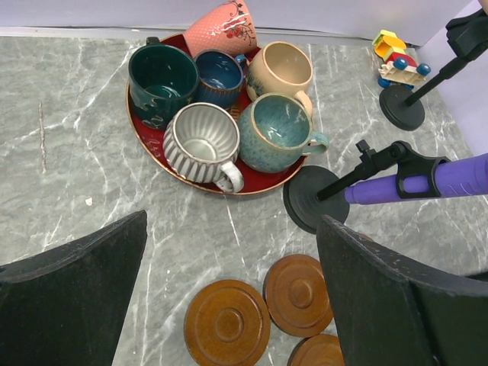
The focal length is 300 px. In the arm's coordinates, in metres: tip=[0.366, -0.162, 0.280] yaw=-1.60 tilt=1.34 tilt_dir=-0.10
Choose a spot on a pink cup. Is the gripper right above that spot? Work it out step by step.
Pink cup: at (226, 30)
Where the gripper would land: (172, 284)
Offset right in the image ≈ 0.026 m
Offset up in the image ≈ 0.356 m
Image right, in the arm's axes = (cos(yaw), sin(yaw)) = (cos(-1.60), sin(-1.60)) = (-0.029, -1.000)
Image up, in the arm's axes = (-sin(yaw), cos(yaw)) = (1.000, -0.029)
Move = offset right * image right + offset up * image up = 0.026 * (-0.029, -1.000) + 0.356 * (1.000, -0.029) = (0.355, -0.036) m
Goal = tip + move = (0.366, -0.162) + (0.355, -0.036) = (0.721, -0.198) m
Length of the move = sqrt(0.355^2 + (-0.036)^2) = 0.357 m
Lined up (within 0.02 m)? 0.357 >= 0.02, so no
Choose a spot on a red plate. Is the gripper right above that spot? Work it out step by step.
Red plate: at (258, 182)
Where the gripper would land: (172, 284)
Offset right in the image ≈ 0.109 m
Offset up in the image ≈ 0.153 m
Image right, in the arm's axes = (cos(yaw), sin(yaw)) = (cos(-1.60), sin(-1.60)) = (-0.029, -1.000)
Image up, in the arm's axes = (-sin(yaw), cos(yaw)) = (1.000, -0.029)
Move = offset right * image right + offset up * image up = 0.109 * (-0.029, -1.000) + 0.153 * (1.000, -0.029) = (0.150, -0.113) m
Goal = tip + move = (0.366, -0.162) + (0.150, -0.113) = (0.516, -0.275) m
Length of the move = sqrt(0.150^2 + (-0.113)^2) = 0.188 m
Lined up (within 0.02 m)? 0.188 >= 0.02, so no
